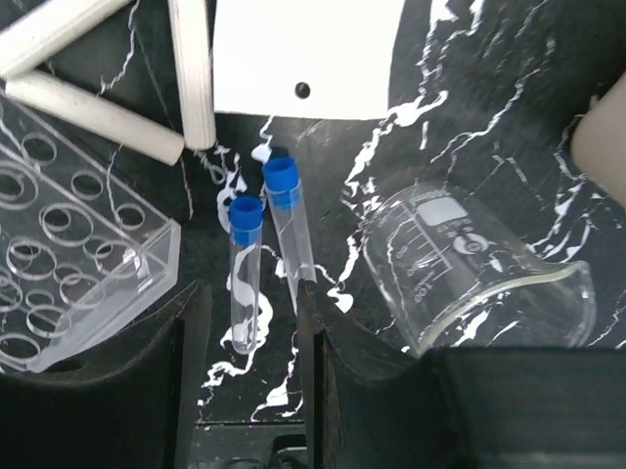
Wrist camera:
**Depth estimate for the white card at (309, 54), please. Reply in plain English.**
Estimated at 13.7 cm.

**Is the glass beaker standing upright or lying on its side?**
lying on its side

**How far off is the spot at (76, 103) from whoever took this picture? Reply in plain English.**
12.6 cm from the camera.

**Between the spot at (98, 116) and the spot at (571, 98), how far is it? Reply in plain English.**
Somewhere around 17.6 cm.

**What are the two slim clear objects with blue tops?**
capped test tubes

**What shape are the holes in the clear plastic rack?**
round

